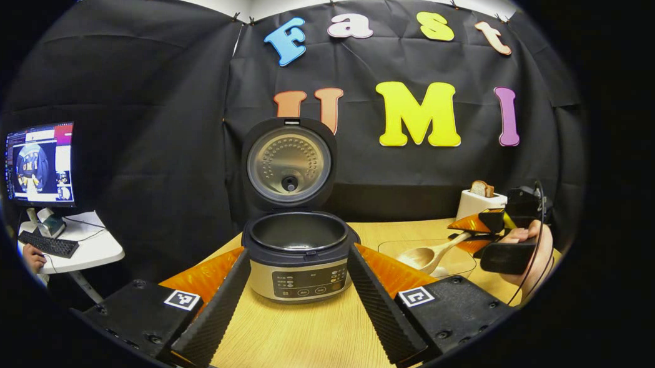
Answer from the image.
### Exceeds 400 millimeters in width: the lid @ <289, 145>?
no

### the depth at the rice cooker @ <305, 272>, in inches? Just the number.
9.6

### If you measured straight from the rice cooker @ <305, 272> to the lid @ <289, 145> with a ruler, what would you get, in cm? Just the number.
29.0

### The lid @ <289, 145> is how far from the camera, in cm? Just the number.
42.5

